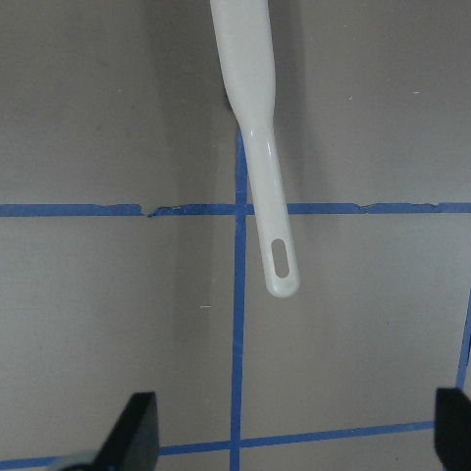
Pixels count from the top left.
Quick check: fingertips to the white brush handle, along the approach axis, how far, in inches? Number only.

6.4

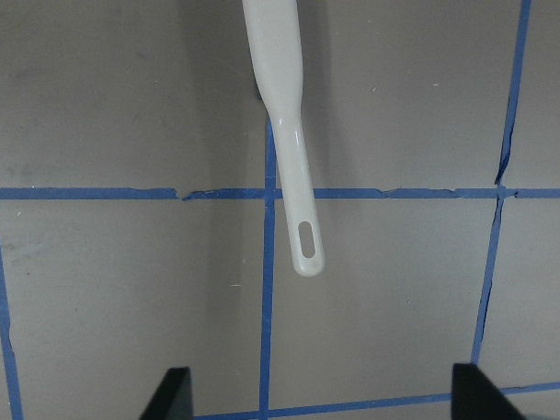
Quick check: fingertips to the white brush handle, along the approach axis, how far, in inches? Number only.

6.4

